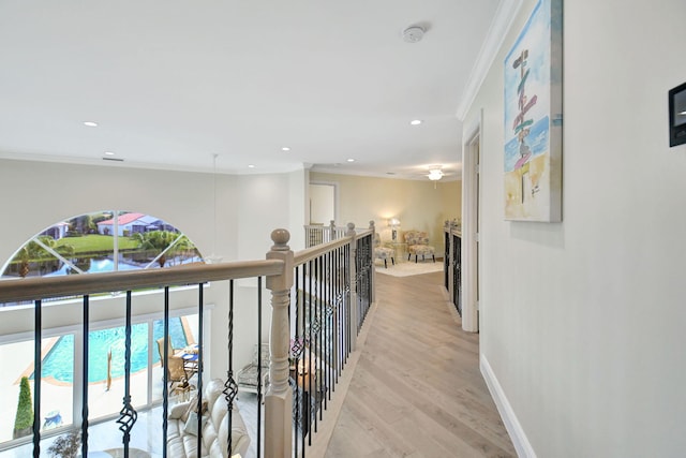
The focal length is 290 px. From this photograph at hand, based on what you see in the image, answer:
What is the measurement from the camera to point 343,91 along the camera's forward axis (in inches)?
107

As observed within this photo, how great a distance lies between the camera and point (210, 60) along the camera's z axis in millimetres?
2168

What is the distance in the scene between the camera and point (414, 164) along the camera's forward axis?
21.9 feet

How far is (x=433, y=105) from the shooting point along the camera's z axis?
10.1ft

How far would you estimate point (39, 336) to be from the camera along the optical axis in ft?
2.62

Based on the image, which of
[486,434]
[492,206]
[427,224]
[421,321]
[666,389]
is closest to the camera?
[666,389]

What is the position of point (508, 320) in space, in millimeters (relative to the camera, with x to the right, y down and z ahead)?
(977, 538, 1736)

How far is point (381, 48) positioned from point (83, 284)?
81.5 inches

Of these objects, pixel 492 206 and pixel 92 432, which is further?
pixel 92 432

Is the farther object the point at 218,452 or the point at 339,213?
the point at 339,213

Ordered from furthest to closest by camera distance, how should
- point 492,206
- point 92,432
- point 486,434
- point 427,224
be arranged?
point 427,224 > point 92,432 > point 492,206 > point 486,434

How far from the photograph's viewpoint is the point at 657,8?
2.25 ft

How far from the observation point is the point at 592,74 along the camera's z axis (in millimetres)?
930

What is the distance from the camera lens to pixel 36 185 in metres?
5.36

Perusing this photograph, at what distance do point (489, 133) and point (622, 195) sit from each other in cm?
146

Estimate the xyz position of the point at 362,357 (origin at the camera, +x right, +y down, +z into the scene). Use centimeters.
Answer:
(18, 116, 264)

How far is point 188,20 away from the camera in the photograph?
1.73m

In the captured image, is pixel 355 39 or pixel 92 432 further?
pixel 92 432

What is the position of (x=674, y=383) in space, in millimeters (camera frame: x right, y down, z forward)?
(735, 342, 651)

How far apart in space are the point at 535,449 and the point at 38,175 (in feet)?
25.8

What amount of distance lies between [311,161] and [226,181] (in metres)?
2.57

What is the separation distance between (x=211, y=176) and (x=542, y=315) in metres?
7.39

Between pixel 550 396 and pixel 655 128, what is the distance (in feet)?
3.54
